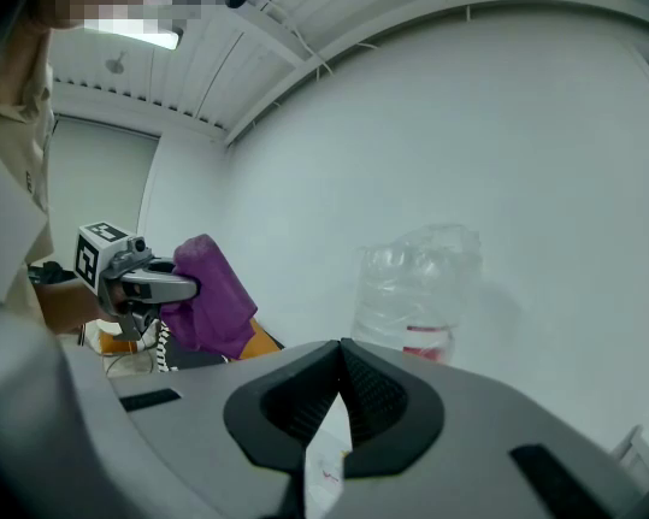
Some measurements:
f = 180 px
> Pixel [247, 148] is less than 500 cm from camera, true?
yes
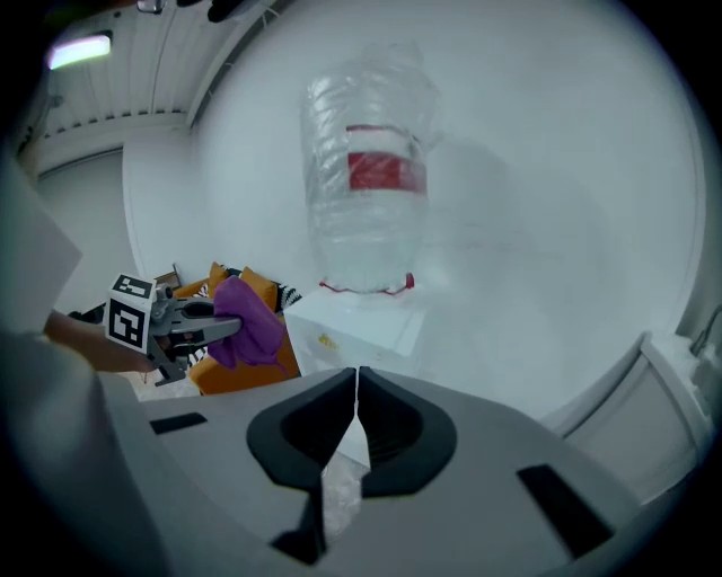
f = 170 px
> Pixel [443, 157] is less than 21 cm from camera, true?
no
